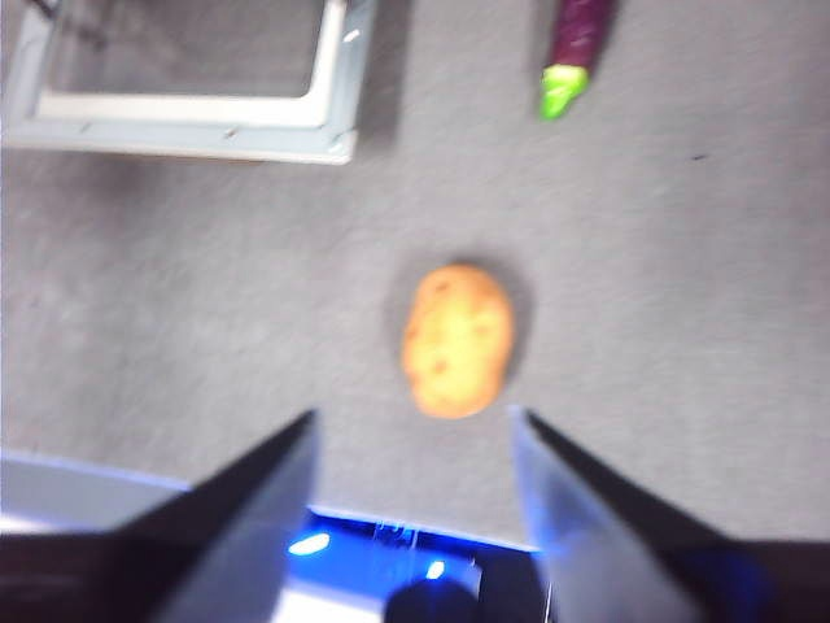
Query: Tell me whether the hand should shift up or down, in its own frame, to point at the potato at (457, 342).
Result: Down.
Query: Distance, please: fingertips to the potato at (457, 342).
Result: Approx. 20.0 centimeters.
